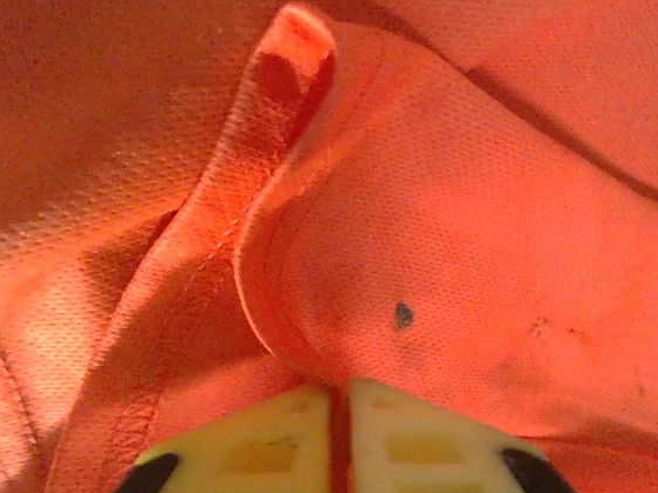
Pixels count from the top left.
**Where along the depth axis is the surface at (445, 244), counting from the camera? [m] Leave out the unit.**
0.106

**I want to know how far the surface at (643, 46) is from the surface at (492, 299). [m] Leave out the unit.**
0.076

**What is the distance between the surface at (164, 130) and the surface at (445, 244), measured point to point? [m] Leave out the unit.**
0.065

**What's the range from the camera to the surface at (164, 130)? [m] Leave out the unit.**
0.081

